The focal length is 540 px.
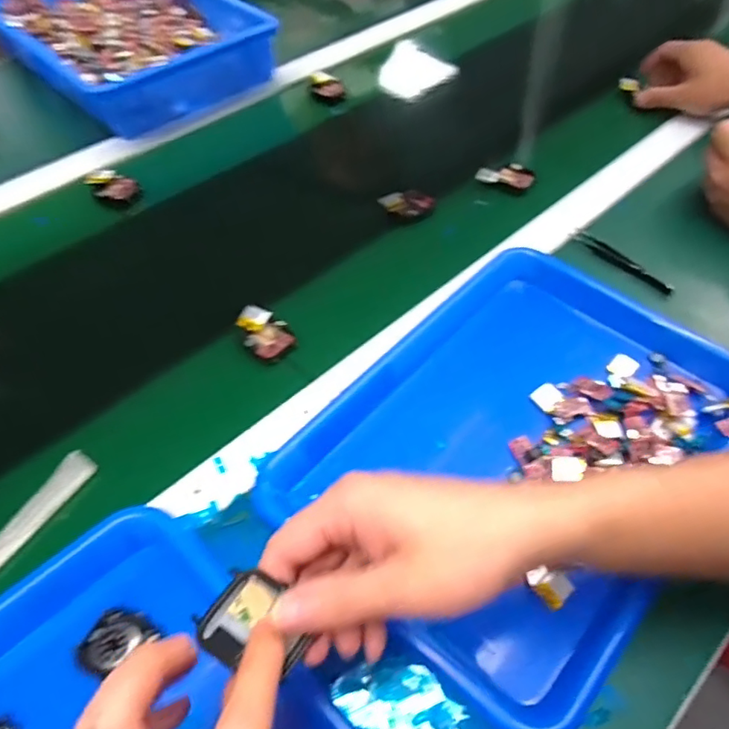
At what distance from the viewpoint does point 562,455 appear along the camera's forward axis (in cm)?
37.2

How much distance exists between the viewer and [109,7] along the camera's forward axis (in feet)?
2.77

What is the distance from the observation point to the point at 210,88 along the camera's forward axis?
694 mm

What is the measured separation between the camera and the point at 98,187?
0.62m

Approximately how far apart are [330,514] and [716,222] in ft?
1.70

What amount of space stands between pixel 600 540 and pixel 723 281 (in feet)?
1.37

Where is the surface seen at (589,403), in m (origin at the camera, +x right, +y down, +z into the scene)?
(0.177, 0.031, 0.404)

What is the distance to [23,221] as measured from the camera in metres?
0.59

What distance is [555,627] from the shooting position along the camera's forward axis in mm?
312

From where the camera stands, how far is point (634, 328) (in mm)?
439

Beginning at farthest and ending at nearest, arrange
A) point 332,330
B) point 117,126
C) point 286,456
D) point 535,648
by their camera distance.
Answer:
point 117,126 > point 332,330 > point 286,456 > point 535,648

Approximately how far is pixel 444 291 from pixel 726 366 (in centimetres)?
24.1

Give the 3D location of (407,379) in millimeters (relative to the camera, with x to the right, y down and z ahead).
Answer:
(36, 13, 424)

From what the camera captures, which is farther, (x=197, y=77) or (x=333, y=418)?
(x=197, y=77)

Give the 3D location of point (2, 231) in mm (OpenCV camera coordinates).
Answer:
(-348, -125, 582)

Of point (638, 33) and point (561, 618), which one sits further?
point (638, 33)

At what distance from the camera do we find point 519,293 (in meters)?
0.48

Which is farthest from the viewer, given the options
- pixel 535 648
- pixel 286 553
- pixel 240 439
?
pixel 240 439

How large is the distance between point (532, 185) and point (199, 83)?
0.40 metres

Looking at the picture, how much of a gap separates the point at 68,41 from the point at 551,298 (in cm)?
70.1

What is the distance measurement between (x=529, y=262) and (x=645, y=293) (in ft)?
0.40

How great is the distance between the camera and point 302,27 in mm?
874
